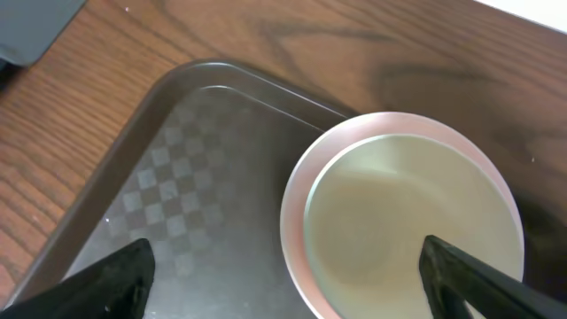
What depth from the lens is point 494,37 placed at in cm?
22.8

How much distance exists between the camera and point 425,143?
161mm

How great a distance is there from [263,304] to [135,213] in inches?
4.07

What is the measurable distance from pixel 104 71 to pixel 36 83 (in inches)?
2.05

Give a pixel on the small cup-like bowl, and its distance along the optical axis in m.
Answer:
(407,222), 0.169 m

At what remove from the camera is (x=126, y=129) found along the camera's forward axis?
0.203m

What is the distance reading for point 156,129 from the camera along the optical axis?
20.6cm

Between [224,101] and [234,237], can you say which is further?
[224,101]

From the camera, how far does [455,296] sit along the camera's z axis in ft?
0.264

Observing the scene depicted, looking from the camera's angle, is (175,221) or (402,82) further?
(402,82)

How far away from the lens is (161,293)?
0.179 meters

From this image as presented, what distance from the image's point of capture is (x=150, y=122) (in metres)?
0.208

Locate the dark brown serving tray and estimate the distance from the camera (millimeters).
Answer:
(178, 195), 194 millimeters

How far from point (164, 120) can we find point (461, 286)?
19.7 cm

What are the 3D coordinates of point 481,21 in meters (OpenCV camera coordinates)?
(0.163, -0.111, 0.232)

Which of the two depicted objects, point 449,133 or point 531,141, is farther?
point 531,141

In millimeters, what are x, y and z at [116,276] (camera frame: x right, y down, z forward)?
(-44, 32, 76)

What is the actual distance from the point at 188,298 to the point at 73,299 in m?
0.131

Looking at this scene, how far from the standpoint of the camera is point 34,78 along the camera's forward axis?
222 millimetres
